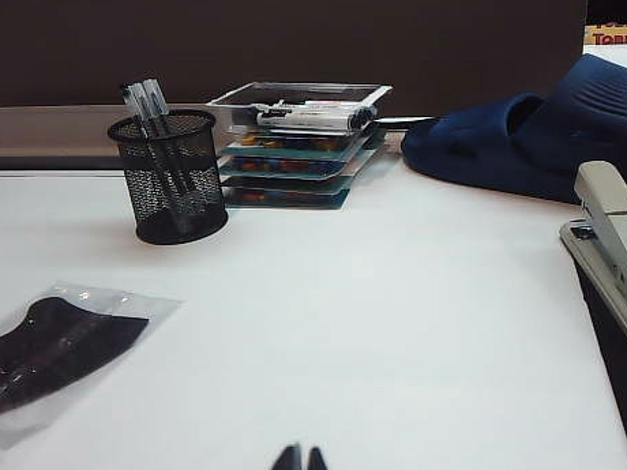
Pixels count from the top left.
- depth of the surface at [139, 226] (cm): 57.4
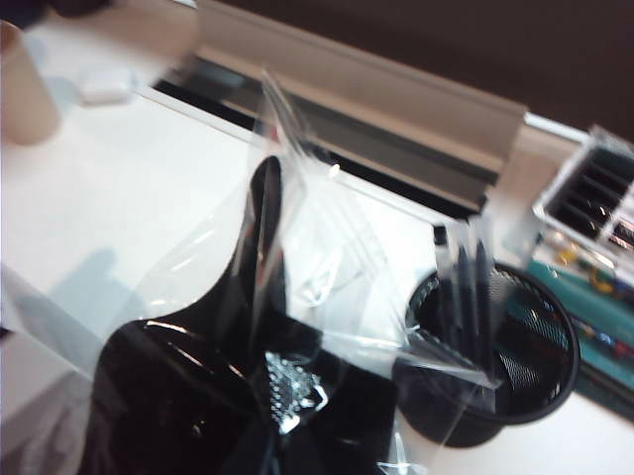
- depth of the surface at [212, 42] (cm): 52.0
